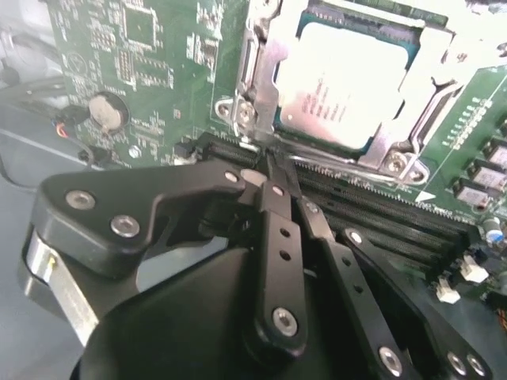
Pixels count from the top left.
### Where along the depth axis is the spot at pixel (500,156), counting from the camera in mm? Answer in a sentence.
The spot at pixel (500,156) sits about 119 mm away.

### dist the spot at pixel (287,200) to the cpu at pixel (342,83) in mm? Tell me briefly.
50 mm or so.

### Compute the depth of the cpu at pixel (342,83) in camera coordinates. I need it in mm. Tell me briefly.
120 mm or so.

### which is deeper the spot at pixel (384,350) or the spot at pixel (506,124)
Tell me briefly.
The spot at pixel (506,124), by depth.

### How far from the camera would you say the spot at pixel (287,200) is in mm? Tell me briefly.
Roughly 118 mm from the viewpoint.

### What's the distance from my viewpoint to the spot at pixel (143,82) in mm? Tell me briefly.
Roughly 159 mm from the viewpoint.

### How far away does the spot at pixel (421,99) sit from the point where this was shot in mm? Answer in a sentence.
I'd estimate 117 mm.

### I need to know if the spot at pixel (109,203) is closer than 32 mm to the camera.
No

